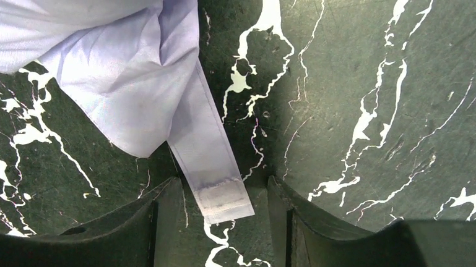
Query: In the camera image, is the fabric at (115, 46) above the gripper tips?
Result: yes
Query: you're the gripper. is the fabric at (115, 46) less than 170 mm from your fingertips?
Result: yes
